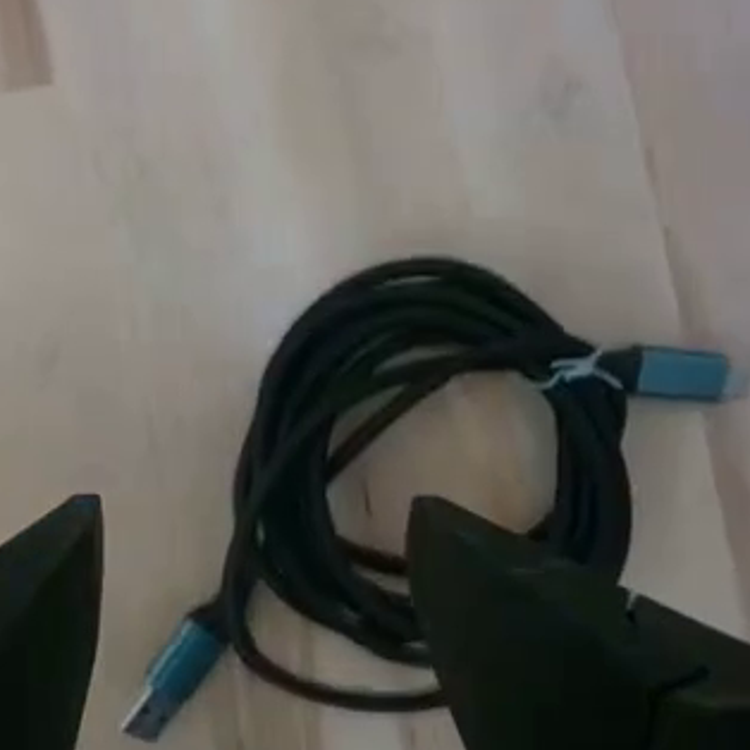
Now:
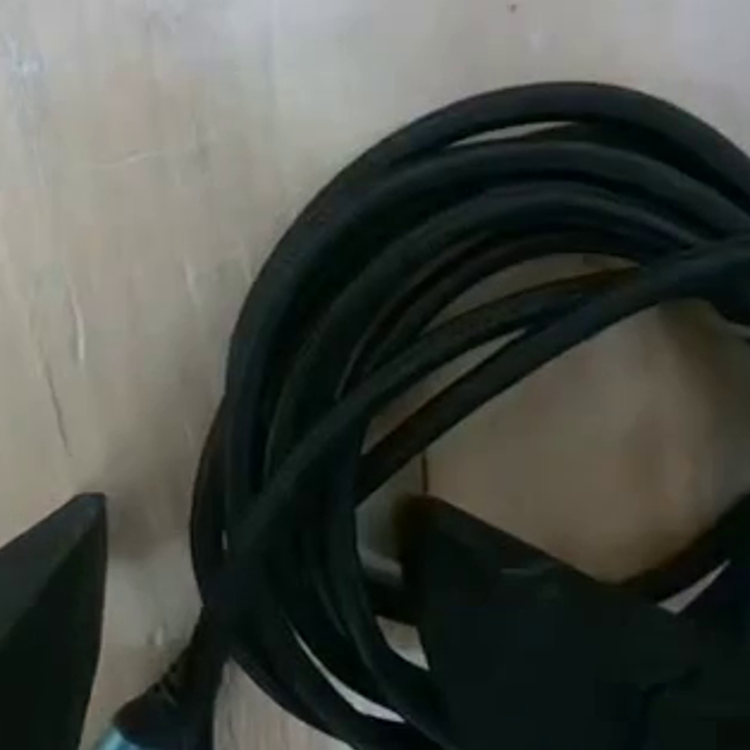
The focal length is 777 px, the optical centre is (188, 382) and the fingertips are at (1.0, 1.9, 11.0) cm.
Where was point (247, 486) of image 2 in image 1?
[264, 463]
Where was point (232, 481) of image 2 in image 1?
[256, 461]
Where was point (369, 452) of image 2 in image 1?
[332, 453]
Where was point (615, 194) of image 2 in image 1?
[452, 312]
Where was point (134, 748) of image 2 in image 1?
[201, 630]
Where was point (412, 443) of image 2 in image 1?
[356, 445]
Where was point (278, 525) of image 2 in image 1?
[276, 487]
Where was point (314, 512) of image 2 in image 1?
[301, 481]
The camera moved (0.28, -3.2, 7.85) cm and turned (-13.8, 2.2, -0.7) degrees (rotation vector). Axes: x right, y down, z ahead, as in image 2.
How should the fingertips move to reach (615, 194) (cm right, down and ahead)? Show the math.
Match in image 1: (452, 312)
Lens distortion: small
Without the rotation = (452, 312) rotated by (13.8, -2.2, 0.7) degrees = (434, 121)
Parallax in x = 434 - 615 = -181 px
Pixels from centre = 434 - 188 = 246 px
Depth = (focal length × move right - pixels from centre × move ahead) / parallax = (777 × 0.28 - 246 × 7.85) / (-181) = (217.56 - 1931.1) / (-181) = -1713.54 / (-181) = 9.5 cm
Right of the camera = (x - centre x) × depth / focal length = (615 - 188) × 9.5 / 777 = 5.2 cm
Down from the camera = (y - centre y) × depth / focal length = (194 - 382) × 9.5 / 777 = -2.3 cm
Offset = (right, down, depth) - fingertips = (5.2, -2.3, 9.5) - (1.0, 1.9, 11.0) = (4.2, -4.2, -1.5) cm
Is that point where the fingertips would close? no
